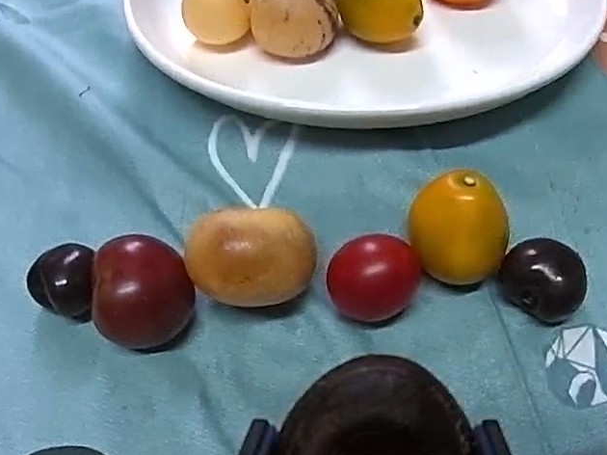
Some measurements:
0.02 m wide hole, the tan fruit at (246, 256) pass or not
Write 1 for yes and 0 for no.
0
Of the tan fruit at (246, 256) and the white plate, which one is farther from the camera? Answer in a sentence.
Seen from the camera, of the white plate and the tan fruit at (246, 256) the further one is the white plate.
From the camera, how far is the dark red fruit at (144, 295)? Round it. Answer in a sentence.
The dark red fruit at (144, 295) is at a depth of 0.19 m.
